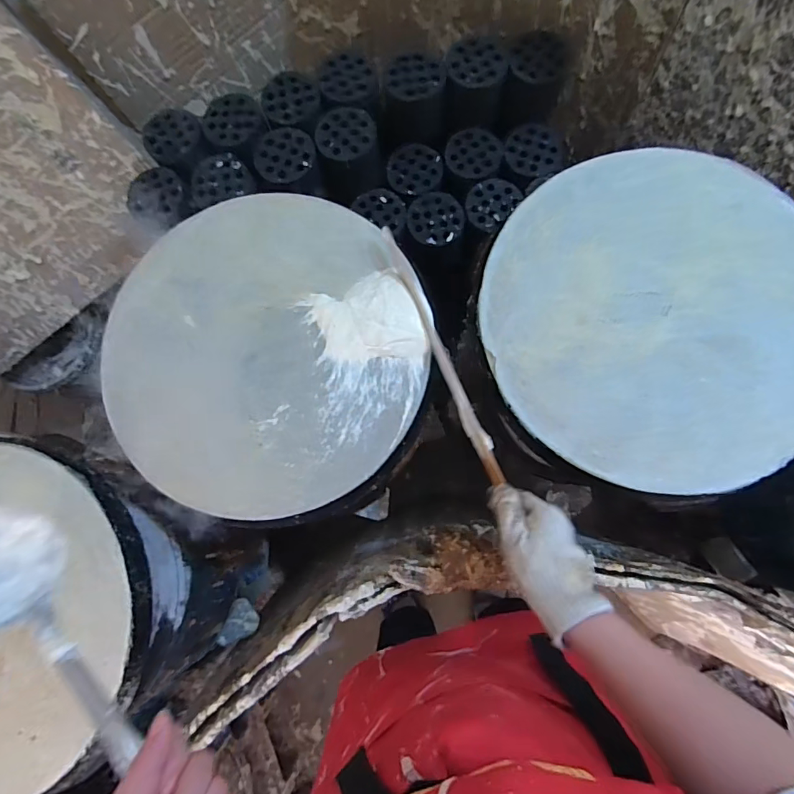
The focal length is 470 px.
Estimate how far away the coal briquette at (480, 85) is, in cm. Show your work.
Endpoints: (479, 36), (480, 128)
Actual size ≈ 15.4 cm
Apparent size = √((480 − 479)² + (128 − 36)²) = 92 px
Distance from the camera = focal length × actual size ÷ apparent size = 470 × 15.4 ÷ 92 = 78.7 cm
